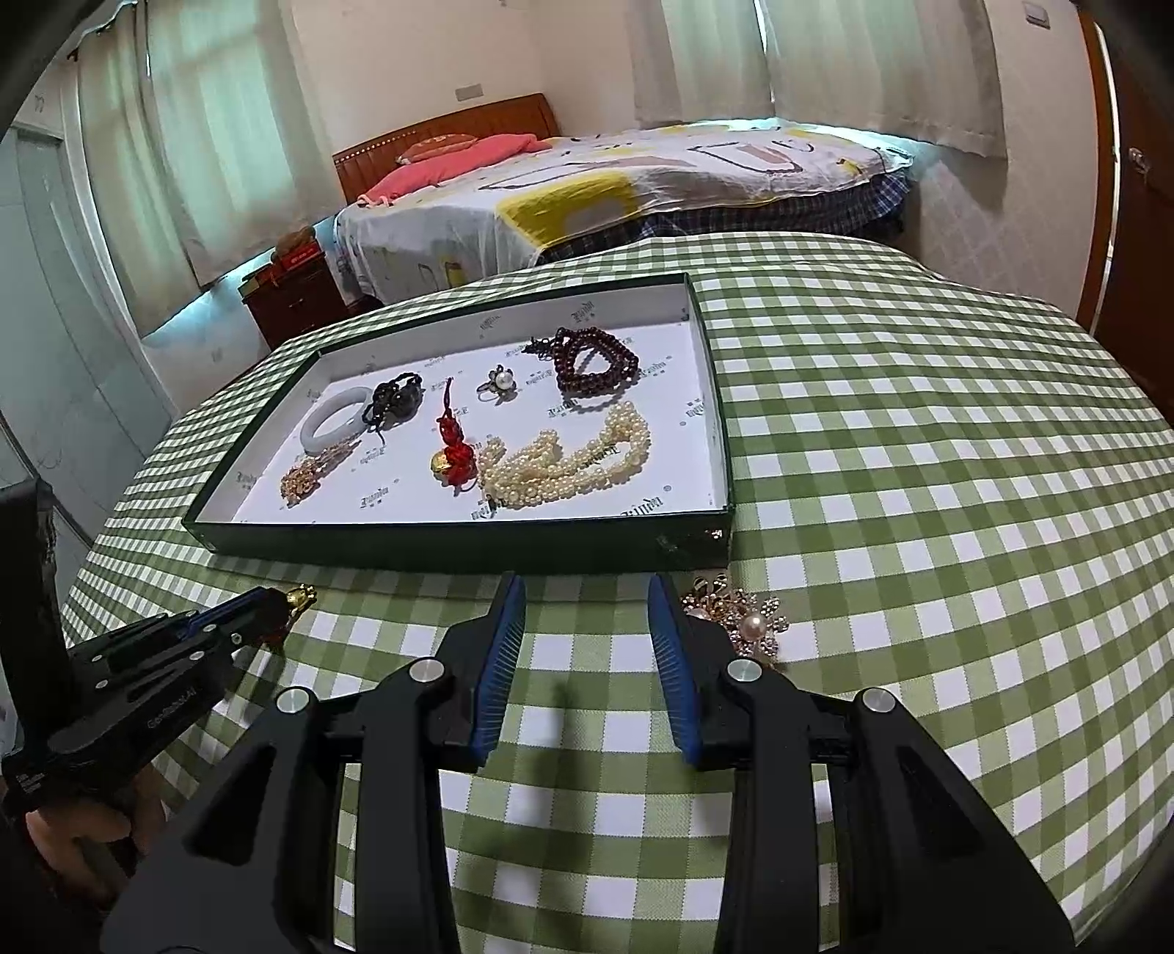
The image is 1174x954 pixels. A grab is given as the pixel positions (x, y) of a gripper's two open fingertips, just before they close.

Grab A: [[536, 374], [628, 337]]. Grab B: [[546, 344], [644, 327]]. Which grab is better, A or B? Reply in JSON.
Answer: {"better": "A", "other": "slips"}

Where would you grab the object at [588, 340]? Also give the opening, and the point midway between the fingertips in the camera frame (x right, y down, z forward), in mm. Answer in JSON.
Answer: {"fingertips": [[543, 371], [652, 352]], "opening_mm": 70, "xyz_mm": [6, -70, 278]}

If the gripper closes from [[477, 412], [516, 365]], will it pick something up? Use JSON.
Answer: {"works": true}

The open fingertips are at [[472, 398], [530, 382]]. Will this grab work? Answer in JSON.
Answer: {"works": true}

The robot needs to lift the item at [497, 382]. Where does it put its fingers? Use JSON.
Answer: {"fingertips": [[481, 414], [519, 365]]}

